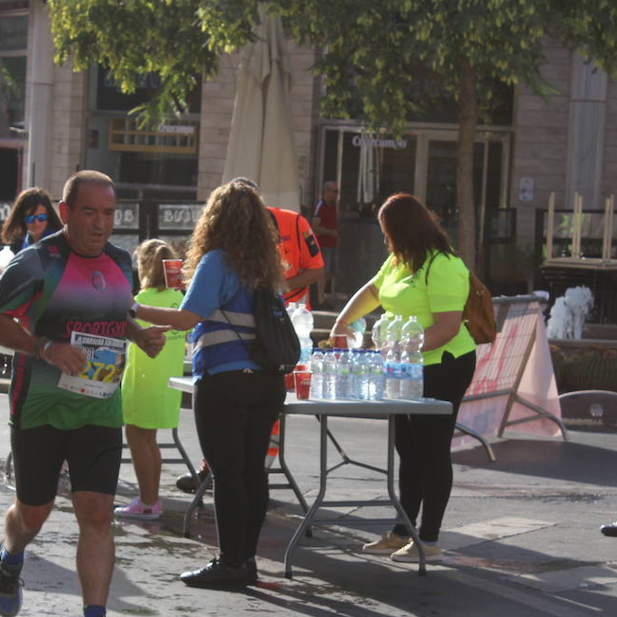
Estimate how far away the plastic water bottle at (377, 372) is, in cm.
913.3
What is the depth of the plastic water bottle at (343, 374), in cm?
914.1
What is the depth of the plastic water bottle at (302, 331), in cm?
1074.2
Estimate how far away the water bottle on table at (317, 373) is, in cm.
927.0
